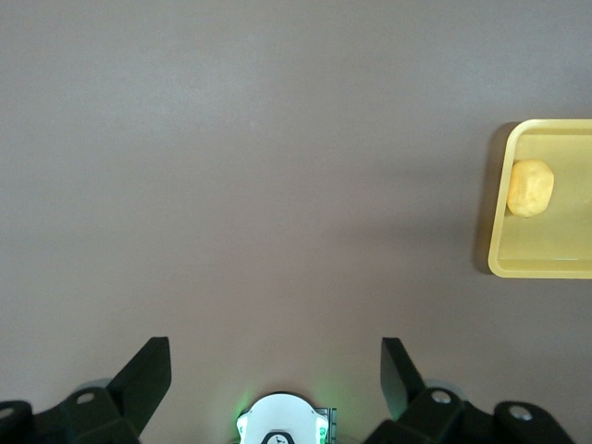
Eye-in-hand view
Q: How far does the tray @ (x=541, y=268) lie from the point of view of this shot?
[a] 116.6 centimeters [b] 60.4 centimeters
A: [b]
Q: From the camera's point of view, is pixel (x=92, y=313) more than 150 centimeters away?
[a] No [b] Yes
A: [a]
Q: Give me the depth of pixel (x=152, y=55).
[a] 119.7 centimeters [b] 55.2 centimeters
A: [b]
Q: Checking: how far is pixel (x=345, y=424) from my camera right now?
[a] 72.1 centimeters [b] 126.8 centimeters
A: [a]
